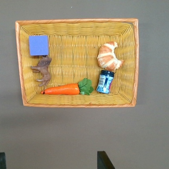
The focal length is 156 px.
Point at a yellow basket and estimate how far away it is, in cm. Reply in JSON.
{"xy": [23, 60], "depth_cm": 52.4}
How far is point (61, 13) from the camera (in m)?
0.549
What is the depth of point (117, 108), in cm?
59.9
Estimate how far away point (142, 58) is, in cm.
56.3
